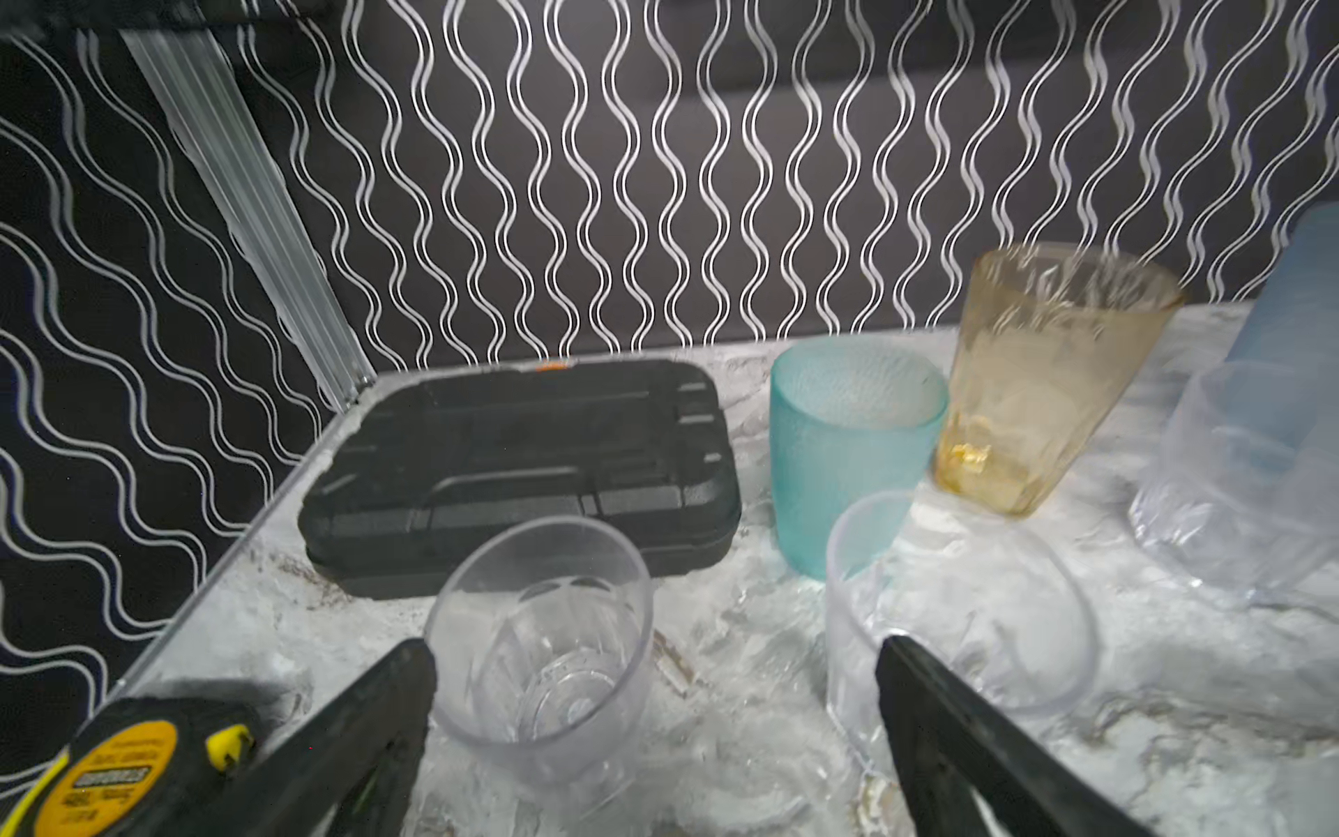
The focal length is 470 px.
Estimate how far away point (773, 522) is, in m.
0.305
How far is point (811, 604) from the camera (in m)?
0.259
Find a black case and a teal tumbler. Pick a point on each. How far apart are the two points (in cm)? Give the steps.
Black case: at (476, 455), depth ≈ 27.5 cm
Teal tumbler: at (858, 393), depth ≈ 25.5 cm
Difference across the image ≈ 21.8 cm
Depth difference = 27.5 - 25.5 = 2.0 cm
Distance = √(difference across the image² + depth difference²) = √(21.8² + 2.0²) = 21.9 cm
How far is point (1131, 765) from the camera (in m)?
0.194
